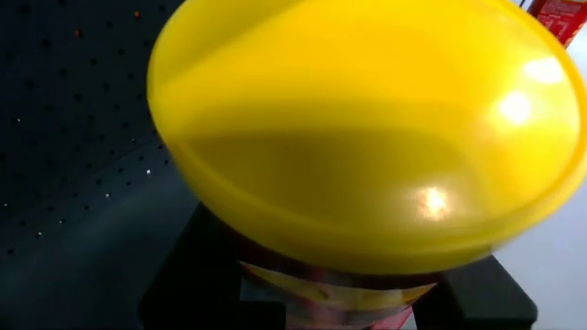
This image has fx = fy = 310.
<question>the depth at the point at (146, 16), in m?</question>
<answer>~0.30 m</answer>
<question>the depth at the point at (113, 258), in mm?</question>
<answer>~317 mm</answer>
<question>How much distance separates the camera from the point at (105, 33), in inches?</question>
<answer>~11 in</answer>
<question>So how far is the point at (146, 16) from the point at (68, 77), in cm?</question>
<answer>~9 cm</answer>
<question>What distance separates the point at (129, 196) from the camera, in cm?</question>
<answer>~37 cm</answer>
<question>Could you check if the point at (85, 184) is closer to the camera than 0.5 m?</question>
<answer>yes</answer>
